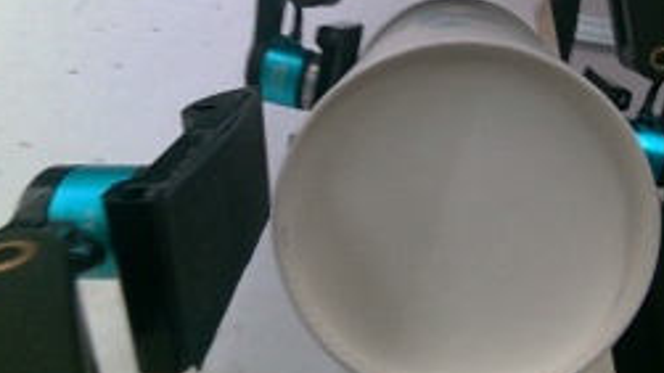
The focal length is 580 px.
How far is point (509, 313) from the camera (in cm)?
8.3
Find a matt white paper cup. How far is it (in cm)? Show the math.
Position in the image: (466, 205)
Endpoints: (327, 96), (601, 349)
Span in the image = √((601 − 327)² + (349 − 96)²) = 373 px
Actual span ≈ 5.3 cm
Depth = focal length × actual span ÷ span in the image = 580 × 5.3 ÷ 373 = 8.2 cm
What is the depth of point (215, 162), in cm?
8.3
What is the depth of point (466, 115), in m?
0.079
